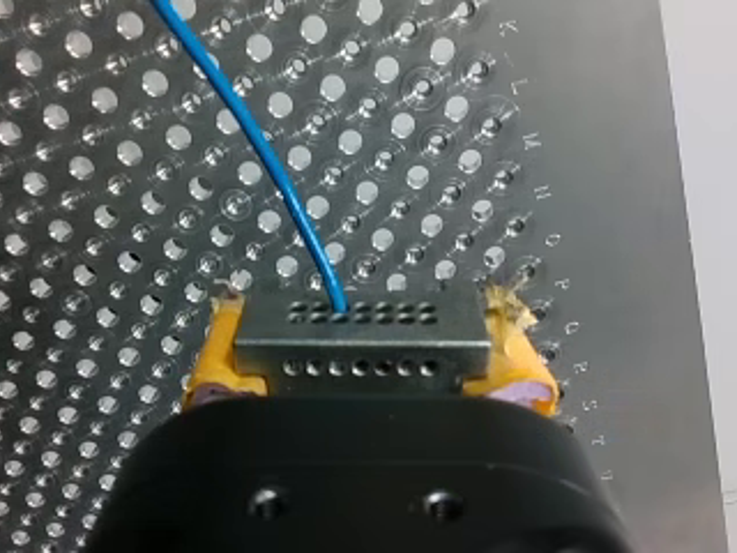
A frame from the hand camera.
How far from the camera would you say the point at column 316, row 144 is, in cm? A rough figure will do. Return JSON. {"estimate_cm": 26}
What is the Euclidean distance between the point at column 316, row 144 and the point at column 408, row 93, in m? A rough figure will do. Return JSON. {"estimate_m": 0.04}
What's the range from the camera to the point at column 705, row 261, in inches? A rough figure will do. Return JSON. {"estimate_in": 17}
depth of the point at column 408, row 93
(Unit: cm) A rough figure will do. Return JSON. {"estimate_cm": 25}
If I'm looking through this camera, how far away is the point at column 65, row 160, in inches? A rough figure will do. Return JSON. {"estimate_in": 10}
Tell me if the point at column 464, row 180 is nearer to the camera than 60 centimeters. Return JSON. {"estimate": true}
